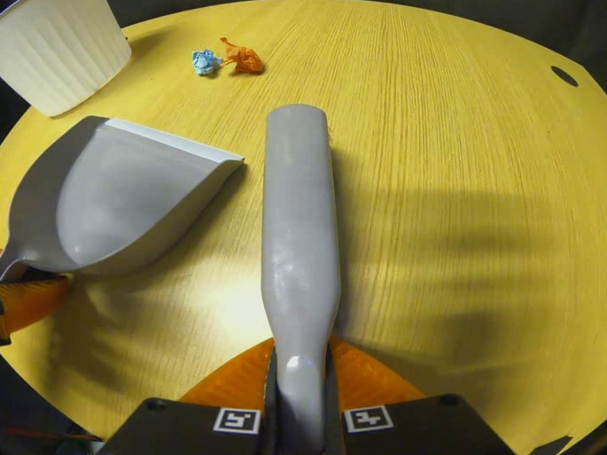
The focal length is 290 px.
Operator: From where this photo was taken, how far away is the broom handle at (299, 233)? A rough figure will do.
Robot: Approx. 13 cm.
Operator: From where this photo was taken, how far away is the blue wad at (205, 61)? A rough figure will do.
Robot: Approx. 26 cm.
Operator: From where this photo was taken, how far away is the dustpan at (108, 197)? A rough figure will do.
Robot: Approx. 23 cm.
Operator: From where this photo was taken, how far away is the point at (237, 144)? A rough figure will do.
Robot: Approx. 22 cm.
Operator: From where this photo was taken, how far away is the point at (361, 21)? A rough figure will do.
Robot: Approx. 30 cm.
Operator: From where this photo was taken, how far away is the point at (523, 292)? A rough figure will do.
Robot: Approx. 16 cm.
